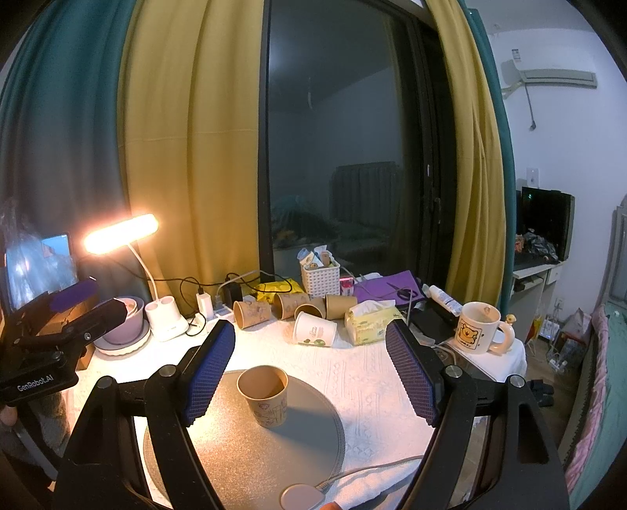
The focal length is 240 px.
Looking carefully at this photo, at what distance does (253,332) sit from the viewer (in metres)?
0.571

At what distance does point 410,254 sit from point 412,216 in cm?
20.4

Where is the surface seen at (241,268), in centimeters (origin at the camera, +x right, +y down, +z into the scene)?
(-19.2, 3.3, 65.2)

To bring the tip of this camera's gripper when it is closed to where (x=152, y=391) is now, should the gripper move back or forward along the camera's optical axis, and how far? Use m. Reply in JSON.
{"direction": "back", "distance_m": 0.069}

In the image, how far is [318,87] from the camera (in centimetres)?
79.7

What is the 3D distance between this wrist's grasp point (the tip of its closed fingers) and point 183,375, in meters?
0.075

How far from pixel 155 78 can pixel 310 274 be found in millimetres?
666

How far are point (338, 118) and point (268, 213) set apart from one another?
1.757 ft

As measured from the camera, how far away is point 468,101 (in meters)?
0.751

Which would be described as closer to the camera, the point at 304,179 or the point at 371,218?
the point at 304,179

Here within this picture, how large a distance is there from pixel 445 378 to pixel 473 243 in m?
1.104

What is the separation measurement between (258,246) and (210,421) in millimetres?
467

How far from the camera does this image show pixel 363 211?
3.456 feet

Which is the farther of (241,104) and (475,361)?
(241,104)

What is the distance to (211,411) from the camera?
32.2 cm

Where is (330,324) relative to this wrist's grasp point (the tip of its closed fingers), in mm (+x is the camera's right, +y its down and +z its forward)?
(40, 107, 371)

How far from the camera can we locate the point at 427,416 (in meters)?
0.065

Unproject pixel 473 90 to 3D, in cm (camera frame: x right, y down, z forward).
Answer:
(77.3, -79.3, 74.4)

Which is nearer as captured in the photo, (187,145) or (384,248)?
(187,145)

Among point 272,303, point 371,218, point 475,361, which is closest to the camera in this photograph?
point 475,361

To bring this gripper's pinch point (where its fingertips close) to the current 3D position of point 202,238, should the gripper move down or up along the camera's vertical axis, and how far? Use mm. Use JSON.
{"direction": "up", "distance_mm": 84}

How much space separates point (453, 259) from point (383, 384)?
86.4 centimetres

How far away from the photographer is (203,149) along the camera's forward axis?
1.646ft

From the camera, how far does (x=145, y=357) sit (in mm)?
428

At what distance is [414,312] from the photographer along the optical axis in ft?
1.805

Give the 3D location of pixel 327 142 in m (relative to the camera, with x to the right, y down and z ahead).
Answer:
(0.063, -0.449, 0.873)

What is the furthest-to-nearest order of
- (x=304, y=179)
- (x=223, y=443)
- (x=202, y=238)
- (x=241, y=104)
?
(x=304, y=179), (x=202, y=238), (x=241, y=104), (x=223, y=443)
